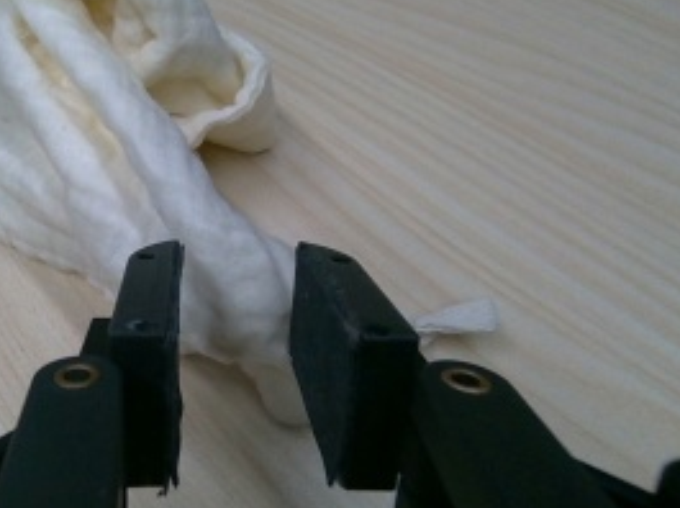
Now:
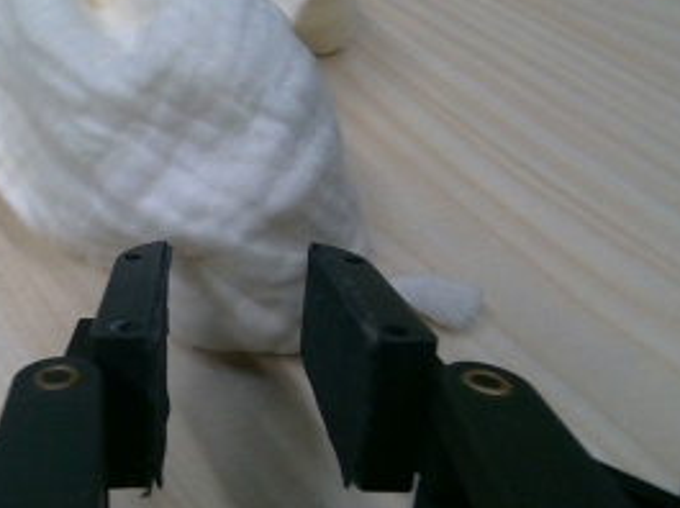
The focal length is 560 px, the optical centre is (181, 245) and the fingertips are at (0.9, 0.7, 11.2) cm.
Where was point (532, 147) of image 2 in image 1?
[442, 216]
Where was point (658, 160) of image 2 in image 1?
[552, 227]
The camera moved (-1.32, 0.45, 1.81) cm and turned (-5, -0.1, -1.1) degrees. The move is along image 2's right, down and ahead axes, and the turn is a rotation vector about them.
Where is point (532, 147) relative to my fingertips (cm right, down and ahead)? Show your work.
In image 1: (442, 216)
Lens distortion: small
With the camera's turn undone = (442, 216) rotated by (5, 0.1, 1.1) degrees = (446, 172)
Shift in x = 446 − 532 = -86 px
Pixels from centre = 446 − 181 = 265 px
Depth = (focal length × move right − pixels from centre × move ahead) ÷ shift = (560 × (-1.32) − 265 × 1.81) ÷ (-86) = (-739.2 − 479.65) ÷ (-86) = -1218.85 ÷ (-86) = 14.2 cm
Right of the camera = (x − centre x) × depth ÷ focal length = (532 − 181) × 14.2 ÷ 560 = 8.9 cm
Down from the camera = (y − centre y) × depth ÷ focal length = (147 − 245) × 14.2 ÷ 560 = -2.5 cm
Offset = (right, down, depth) − fingertips = (8.9, -2.5, 14.2) − (0.9, 0.7, 11.2) = (8.0, -3.2, 3.0) cm
Would closing now pinch that exact spot? no
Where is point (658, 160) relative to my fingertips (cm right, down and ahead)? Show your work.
In image 1: (552, 227)
Lens distortion: small
With the camera's turn undone = (552, 227) rotated by (5, 0.1, 1.1) degrees = (556, 185)
Shift in x = 556 − 658 = -102 px
Pixels from centre = 556 − 181 = 375 px
Depth = (focal length × move right − pixels from centre × move ahead) ÷ shift = (560 × (-1.32) − 375 × 1.81) ÷ (-102) = (-739.2 − 678.75) ÷ (-102) = -1417.95 ÷ (-102) = 13.9 cm
Right of the camera ≈ 12.0 cm
Down from the camera ≈ -2.2 cm
Offset = (right, down, depth) − fingertips = (12.0, -2.2, 13.9) − (0.9, 0.7, 11.2) = (11.1, -2.9, 2.7) cm
Would closing now pinch that exact spot? no
